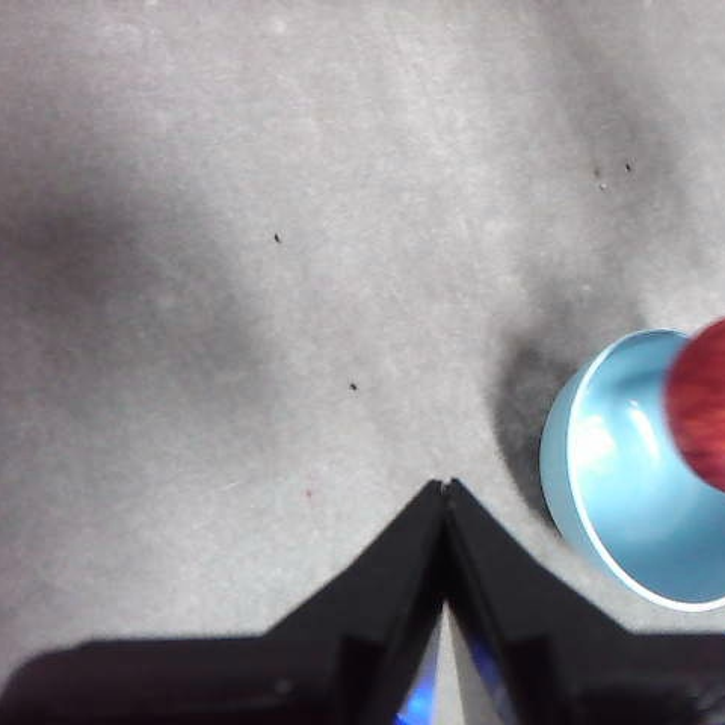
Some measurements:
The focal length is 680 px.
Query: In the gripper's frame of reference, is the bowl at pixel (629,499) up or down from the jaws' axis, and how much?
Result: 0.113 meters down
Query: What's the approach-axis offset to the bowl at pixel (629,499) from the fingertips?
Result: 0.193 meters
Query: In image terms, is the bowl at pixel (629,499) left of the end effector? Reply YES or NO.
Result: NO
